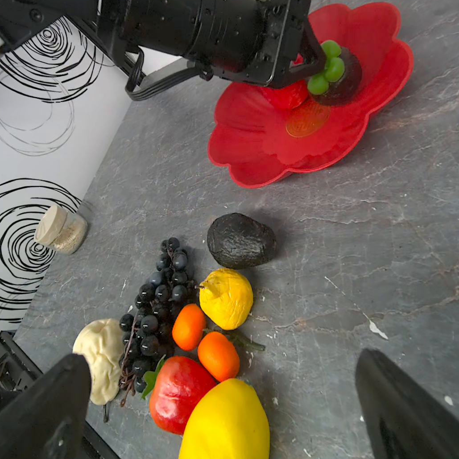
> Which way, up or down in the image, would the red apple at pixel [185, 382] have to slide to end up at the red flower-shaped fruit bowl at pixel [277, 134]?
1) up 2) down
1
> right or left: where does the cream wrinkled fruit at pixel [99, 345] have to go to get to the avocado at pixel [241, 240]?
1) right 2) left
1
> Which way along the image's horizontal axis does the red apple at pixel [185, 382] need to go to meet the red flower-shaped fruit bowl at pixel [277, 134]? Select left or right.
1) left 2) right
2
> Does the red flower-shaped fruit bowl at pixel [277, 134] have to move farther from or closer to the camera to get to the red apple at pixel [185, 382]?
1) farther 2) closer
2
